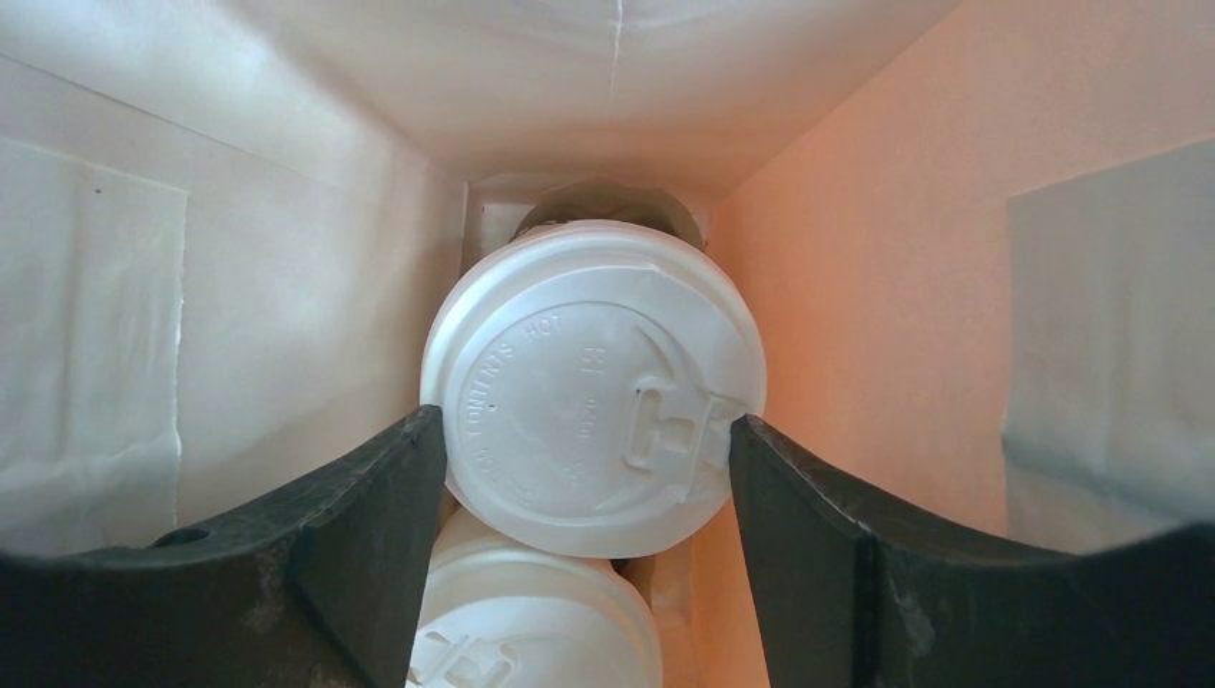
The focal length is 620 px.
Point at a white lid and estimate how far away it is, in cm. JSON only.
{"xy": [592, 364], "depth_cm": 14.0}
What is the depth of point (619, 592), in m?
0.16
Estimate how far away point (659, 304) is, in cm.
13.6
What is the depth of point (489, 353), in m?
0.14
